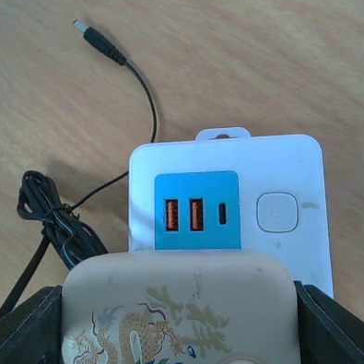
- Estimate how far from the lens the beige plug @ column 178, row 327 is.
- 8 centimeters
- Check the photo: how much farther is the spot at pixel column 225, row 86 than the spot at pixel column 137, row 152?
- 3 centimeters
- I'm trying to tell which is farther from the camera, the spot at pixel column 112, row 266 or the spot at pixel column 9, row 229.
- The spot at pixel column 9, row 229
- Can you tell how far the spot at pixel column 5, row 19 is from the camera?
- 21 centimeters
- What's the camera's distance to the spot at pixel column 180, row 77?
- 19 centimeters
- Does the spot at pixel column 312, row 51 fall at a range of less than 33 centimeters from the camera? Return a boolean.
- True
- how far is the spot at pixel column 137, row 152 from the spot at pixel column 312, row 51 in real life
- 10 centimeters
